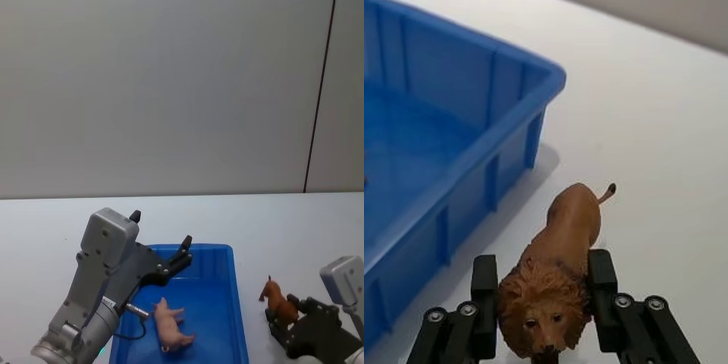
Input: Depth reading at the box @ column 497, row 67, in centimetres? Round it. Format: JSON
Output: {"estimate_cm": 30}
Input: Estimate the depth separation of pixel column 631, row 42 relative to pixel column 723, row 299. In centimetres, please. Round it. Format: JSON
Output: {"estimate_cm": 21}
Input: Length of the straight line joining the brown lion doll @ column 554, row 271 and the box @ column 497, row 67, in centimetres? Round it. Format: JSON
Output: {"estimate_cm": 18}
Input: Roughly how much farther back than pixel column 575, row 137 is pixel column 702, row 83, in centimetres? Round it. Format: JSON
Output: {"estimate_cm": 8}
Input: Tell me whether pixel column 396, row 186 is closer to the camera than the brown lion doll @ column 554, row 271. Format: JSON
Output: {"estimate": false}
